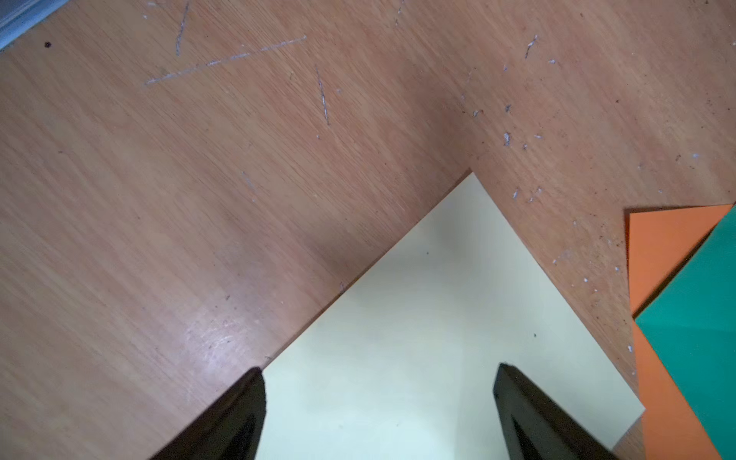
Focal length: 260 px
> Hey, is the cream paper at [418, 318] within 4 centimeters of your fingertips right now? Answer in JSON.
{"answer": false}
